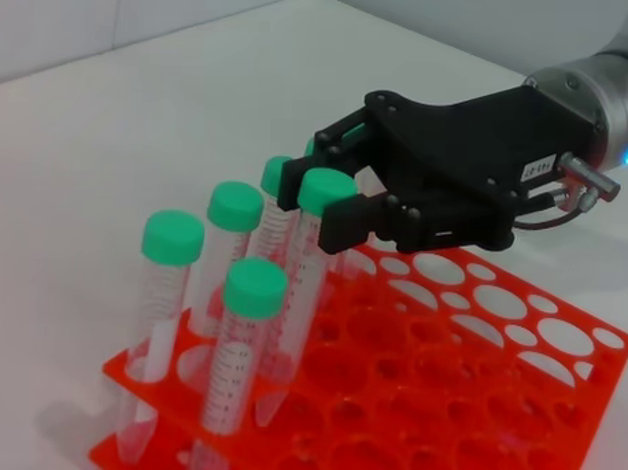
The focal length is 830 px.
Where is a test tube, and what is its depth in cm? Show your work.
Position in the image: (235, 203)
Endpoints: (197, 335), (242, 184)
Span in the image = √((242 - 197)² + (335 - 184)²) = 158 px
Real span ≈ 6.2 cm
Distance from the camera = focal length × real span / span in the image = 830 × 6.2 / 158 = 32.6 cm
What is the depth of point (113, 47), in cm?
67.8
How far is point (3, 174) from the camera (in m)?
0.480
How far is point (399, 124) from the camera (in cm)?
34.8
